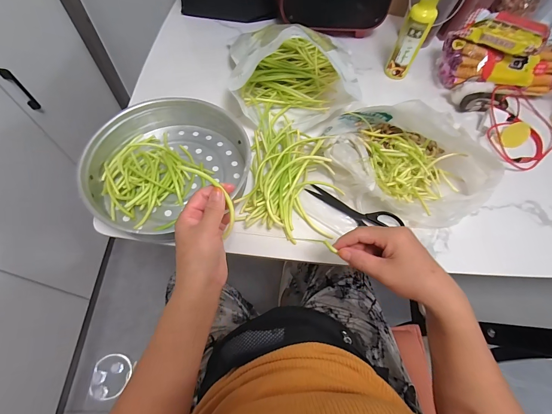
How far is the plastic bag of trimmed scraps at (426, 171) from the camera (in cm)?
47.3
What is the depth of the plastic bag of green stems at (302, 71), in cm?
54.2
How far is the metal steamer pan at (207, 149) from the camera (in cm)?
47.4
